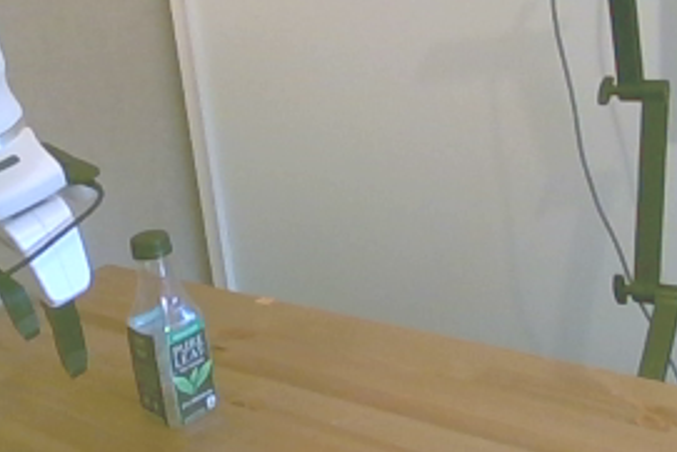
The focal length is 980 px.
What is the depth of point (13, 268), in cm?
77.7
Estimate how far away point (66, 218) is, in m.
0.73
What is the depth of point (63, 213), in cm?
72.7
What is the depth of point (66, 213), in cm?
72.8
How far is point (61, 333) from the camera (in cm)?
79.0
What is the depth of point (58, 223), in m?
0.72
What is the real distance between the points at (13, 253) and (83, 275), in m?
0.06
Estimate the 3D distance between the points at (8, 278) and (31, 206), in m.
0.17
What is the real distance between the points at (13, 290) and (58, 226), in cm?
16.9
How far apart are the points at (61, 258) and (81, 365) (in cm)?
13.5
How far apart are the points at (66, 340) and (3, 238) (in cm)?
10.0
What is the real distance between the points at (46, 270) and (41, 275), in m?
0.005
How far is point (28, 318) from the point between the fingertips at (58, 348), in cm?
4.4
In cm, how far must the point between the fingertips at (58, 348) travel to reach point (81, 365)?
4.8
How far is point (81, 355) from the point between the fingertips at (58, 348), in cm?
5.1
